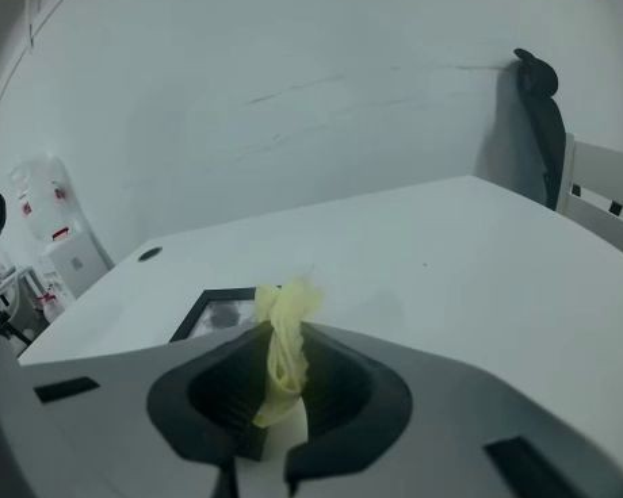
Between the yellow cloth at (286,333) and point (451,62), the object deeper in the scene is point (451,62).
